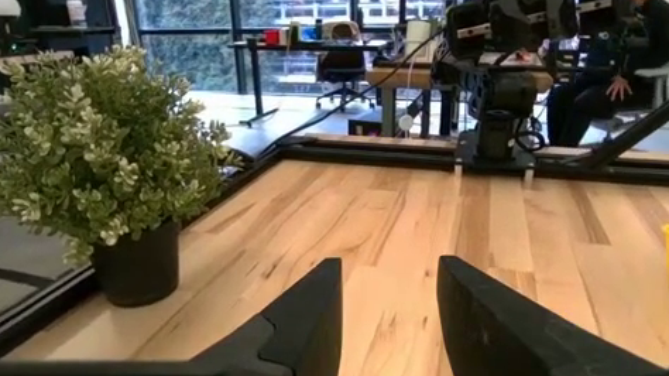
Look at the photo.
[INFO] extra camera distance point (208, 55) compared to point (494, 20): 12.3ft
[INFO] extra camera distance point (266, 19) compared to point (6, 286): 6.5ft
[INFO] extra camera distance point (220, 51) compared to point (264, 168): 11.5ft
